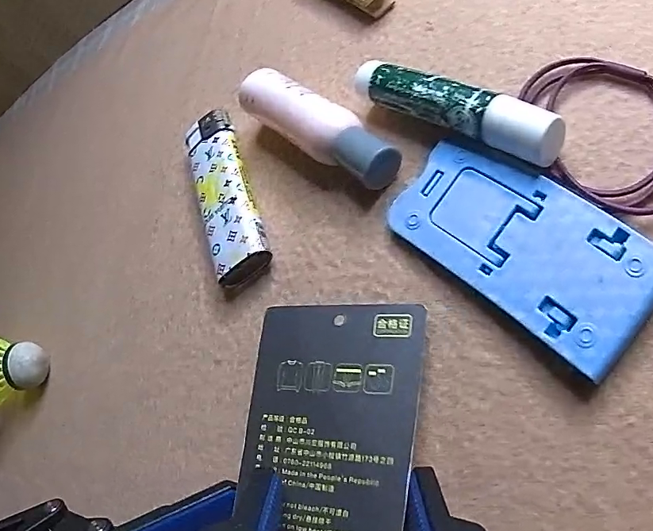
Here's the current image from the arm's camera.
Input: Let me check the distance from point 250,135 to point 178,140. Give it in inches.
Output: 1.9
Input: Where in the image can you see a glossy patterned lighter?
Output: 228,202
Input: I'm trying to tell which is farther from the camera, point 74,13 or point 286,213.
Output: point 74,13
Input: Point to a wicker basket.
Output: Not found.
